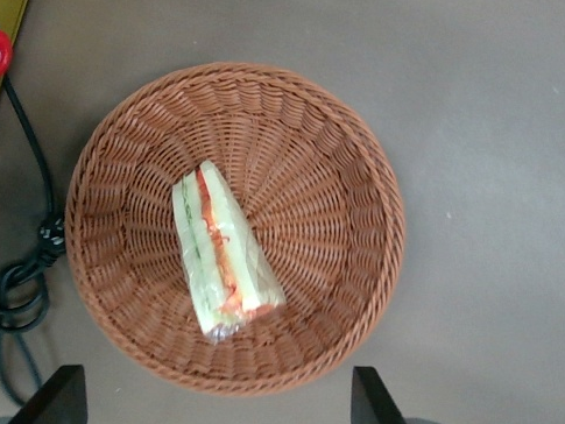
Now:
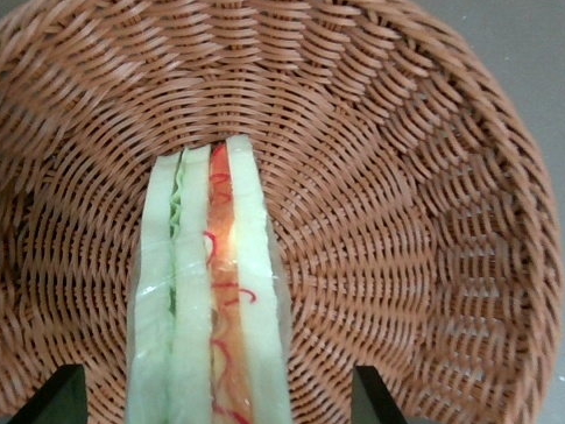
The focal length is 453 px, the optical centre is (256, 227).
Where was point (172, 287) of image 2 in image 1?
[196, 247]
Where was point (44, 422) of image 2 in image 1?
on the gripper
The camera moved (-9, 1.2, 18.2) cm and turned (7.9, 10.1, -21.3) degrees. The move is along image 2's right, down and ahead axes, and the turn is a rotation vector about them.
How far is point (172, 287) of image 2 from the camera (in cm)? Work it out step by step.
Match in image 1: (196, 247)
Lens distortion: small
Without the rotation = (196, 247) rotated by (-7.9, -10.1, 21.3) degrees = (97, 271)
Shift in x = 97 − 172 = -75 px
Pixels from centre = 97 − 256 = -159 px
Depth = (focal length × move right − pixels from centre × move ahead) / shift = (453 × (-9) − (-159) × 18.2) / (-75) = (-4077 − (-2893.8)) / (-75) = -1183.2 / (-75) = 15.8 cm
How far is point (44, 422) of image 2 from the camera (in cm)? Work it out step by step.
Match in image 1: it moves with the camera, so can't triangulate
Estimated depth ≈ 11.9 cm
